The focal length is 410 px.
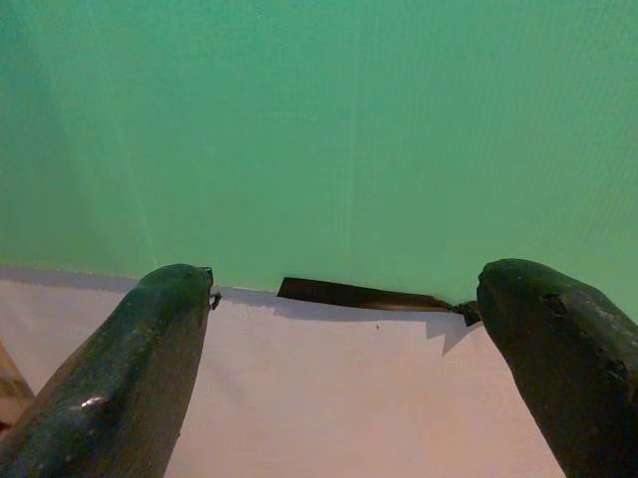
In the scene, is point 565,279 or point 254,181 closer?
point 565,279

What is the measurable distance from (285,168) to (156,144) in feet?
0.219

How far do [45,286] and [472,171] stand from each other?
276 millimetres

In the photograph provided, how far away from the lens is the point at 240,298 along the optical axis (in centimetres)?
25.5

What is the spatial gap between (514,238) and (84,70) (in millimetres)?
225

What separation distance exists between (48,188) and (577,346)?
25.5 centimetres

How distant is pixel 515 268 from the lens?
0.087m

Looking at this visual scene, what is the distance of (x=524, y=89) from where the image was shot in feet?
0.559

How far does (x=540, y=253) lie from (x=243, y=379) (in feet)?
0.711

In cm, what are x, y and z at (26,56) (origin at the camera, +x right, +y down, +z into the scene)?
(-13.6, -8.3, 18.8)

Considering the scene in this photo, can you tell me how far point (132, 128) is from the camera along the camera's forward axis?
0.658 feet

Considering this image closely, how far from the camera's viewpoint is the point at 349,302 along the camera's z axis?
0.240 metres

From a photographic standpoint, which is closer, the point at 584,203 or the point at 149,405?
the point at 149,405

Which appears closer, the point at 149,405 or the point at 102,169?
the point at 149,405

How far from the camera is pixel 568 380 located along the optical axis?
68 millimetres

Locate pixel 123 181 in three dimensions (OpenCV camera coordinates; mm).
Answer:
(-106, -28, 217)

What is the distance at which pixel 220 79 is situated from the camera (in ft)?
0.601

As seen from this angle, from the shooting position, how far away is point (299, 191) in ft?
0.683

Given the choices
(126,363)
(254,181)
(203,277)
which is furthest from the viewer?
(254,181)

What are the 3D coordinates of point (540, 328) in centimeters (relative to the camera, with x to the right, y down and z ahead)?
(4.2, 1.8, 7.5)

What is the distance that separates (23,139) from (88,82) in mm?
55

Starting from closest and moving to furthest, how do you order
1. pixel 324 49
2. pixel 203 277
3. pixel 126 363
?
pixel 126 363 → pixel 203 277 → pixel 324 49

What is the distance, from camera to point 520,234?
0.206 metres
